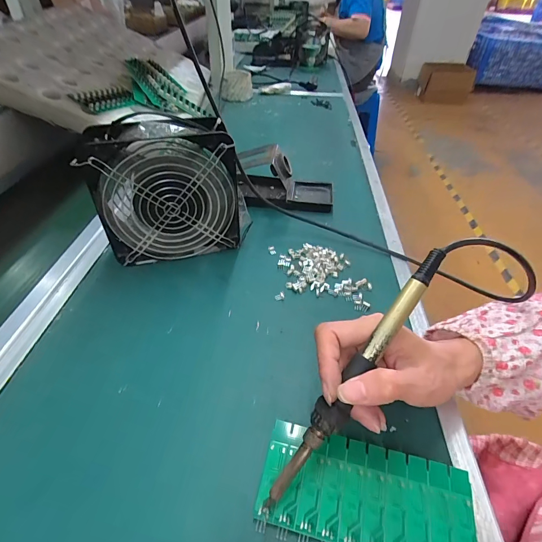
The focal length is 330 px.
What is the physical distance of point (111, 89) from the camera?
64.3cm

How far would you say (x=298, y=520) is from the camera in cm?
21.2

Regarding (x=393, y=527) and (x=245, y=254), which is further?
(x=245, y=254)

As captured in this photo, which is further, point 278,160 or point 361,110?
point 361,110

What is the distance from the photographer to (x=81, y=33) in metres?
0.77

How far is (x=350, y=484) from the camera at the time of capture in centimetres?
22.5

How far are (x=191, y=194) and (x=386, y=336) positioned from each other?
0.25 metres

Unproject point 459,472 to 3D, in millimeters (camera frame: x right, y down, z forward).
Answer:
(130, 140, 226)

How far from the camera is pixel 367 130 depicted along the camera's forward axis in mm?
2254

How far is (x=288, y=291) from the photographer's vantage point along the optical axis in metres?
0.37

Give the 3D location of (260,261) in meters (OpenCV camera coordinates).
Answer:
(-0.013, -0.012, 0.411)

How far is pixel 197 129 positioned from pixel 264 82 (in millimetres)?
843

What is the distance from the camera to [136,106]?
633 mm

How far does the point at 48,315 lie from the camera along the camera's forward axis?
34.8cm

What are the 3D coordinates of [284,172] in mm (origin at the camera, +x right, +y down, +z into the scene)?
(19, -143, 476)

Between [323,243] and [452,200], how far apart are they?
7.094ft

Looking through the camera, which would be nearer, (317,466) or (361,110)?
(317,466)

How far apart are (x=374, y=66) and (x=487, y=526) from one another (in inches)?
88.19

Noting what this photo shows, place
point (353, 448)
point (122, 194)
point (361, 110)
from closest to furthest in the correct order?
point (353, 448), point (122, 194), point (361, 110)

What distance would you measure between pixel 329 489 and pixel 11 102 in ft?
2.28

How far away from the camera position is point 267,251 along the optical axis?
1.396 feet

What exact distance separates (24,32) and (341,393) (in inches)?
34.73

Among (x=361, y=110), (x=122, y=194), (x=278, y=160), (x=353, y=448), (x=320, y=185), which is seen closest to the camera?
(x=353, y=448)
